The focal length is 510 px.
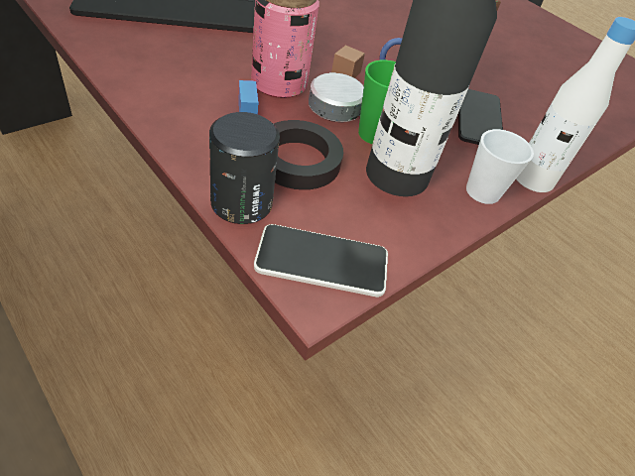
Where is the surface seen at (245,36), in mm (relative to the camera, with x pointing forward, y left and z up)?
(889, 125, 351)

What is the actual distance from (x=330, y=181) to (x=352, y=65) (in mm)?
254

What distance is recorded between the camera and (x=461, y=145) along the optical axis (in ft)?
2.52

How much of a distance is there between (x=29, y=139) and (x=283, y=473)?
159.3 centimetres

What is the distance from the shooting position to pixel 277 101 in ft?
2.54

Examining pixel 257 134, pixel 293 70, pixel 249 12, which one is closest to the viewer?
pixel 257 134

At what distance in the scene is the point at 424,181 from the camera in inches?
26.11

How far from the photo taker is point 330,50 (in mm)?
899

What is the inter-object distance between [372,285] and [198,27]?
592 millimetres

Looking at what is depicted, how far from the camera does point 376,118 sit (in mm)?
699

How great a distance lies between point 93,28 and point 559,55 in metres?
0.87

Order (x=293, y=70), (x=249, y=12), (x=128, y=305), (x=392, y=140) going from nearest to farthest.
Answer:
(x=392, y=140), (x=293, y=70), (x=249, y=12), (x=128, y=305)

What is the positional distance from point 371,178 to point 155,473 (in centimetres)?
101.4

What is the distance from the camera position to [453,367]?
1597 mm

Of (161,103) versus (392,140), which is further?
(161,103)

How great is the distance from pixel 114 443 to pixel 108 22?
101.2 cm

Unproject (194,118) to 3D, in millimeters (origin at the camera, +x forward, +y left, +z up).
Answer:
(717, 172, 168)

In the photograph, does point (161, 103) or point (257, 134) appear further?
point (161, 103)

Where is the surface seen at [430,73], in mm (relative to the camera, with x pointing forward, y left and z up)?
(541, -119, 174)

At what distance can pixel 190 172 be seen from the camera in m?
0.65

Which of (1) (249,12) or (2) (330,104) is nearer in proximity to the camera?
(2) (330,104)

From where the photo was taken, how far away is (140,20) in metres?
0.87

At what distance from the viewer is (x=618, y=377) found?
166.0cm
